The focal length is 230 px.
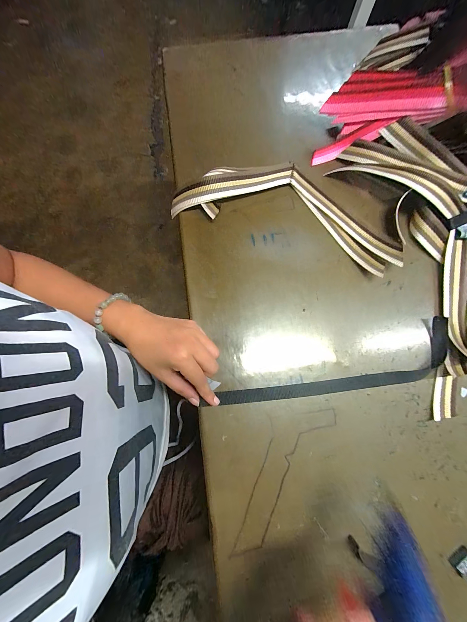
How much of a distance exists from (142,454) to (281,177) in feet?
1.36

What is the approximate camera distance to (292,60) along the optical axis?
1.460 ft

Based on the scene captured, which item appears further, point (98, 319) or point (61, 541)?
point (98, 319)

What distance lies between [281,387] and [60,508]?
23.0 centimetres

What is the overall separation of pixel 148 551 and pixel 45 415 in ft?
1.30

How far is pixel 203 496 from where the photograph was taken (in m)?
0.39

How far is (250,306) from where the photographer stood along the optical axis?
31.7 centimetres

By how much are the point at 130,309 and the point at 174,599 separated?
696 millimetres

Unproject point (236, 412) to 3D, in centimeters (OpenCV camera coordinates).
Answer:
(0.4, 12.7, 29.1)

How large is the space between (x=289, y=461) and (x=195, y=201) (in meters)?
0.37

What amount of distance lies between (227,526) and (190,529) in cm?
16.5

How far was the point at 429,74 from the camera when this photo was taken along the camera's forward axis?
29.7 cm

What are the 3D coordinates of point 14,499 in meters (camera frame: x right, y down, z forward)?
(-0.130, 0.112, 0.138)

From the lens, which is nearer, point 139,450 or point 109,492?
point 109,492

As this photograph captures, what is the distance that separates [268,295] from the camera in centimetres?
32.2

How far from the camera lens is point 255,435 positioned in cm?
28.5

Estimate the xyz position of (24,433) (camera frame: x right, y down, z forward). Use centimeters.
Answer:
(-13.1, 7.7, 14.6)

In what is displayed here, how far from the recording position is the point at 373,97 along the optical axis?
0.33 meters

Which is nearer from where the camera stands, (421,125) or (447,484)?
(447,484)

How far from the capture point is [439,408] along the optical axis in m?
0.29

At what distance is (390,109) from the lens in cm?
32.5

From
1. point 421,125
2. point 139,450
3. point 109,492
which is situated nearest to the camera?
point 109,492

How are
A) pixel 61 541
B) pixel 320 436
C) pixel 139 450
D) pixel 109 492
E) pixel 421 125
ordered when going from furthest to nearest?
pixel 421 125
pixel 320 436
pixel 139 450
pixel 109 492
pixel 61 541
